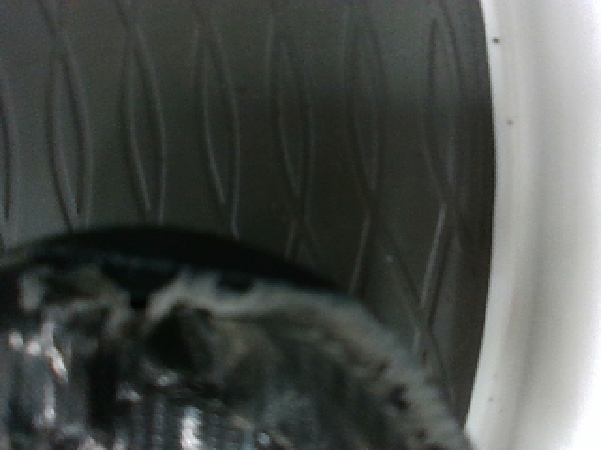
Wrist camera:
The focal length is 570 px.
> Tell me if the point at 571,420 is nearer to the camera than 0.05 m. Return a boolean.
False
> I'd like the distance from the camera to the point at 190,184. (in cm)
The point at 190,184 sits about 7.7 cm away.
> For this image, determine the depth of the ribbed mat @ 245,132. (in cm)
That's 7.6 cm.
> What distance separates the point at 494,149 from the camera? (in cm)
7.5 cm from the camera.
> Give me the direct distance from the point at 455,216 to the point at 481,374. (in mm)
It's about 21 mm.
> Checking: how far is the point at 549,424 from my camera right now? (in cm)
About 7.0 cm.
